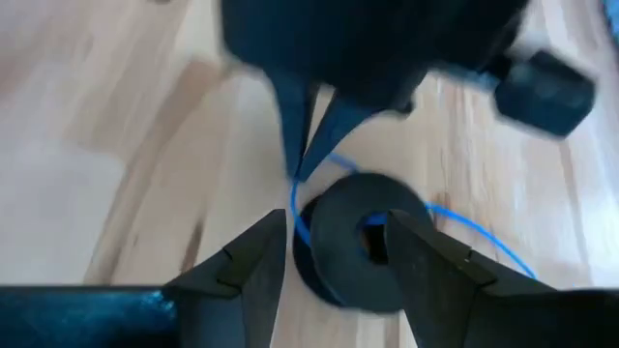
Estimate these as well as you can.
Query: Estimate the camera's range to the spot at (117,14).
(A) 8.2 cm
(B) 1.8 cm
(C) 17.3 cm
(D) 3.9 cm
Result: C
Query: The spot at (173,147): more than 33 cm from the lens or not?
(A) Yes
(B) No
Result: B
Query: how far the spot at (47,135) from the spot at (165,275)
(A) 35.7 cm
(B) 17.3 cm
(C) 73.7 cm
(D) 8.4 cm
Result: D
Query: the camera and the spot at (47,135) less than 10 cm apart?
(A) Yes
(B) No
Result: B
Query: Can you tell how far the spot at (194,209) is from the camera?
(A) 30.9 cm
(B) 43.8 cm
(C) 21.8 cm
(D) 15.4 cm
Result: D
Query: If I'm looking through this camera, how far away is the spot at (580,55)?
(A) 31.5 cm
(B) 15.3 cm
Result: A
